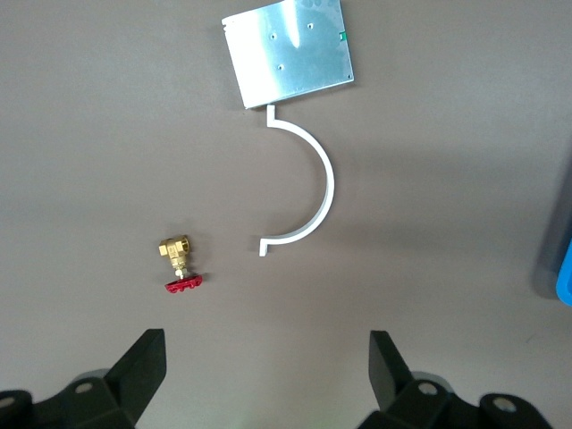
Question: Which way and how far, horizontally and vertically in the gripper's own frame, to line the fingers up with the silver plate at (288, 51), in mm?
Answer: right: 9 millimeters; up: 229 millimeters

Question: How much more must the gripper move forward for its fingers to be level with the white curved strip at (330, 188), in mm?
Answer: 288 millimeters

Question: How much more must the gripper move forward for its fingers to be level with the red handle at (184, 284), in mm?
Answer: 309 millimeters

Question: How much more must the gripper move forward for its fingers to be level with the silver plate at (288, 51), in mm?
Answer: 245 millimeters

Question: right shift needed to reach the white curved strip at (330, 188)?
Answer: yes

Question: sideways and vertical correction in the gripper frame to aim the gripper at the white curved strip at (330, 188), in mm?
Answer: right: 63 millimeters; up: 76 millimeters

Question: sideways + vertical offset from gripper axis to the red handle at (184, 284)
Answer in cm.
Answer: left: 13.4 centimeters; down: 5.7 centimeters

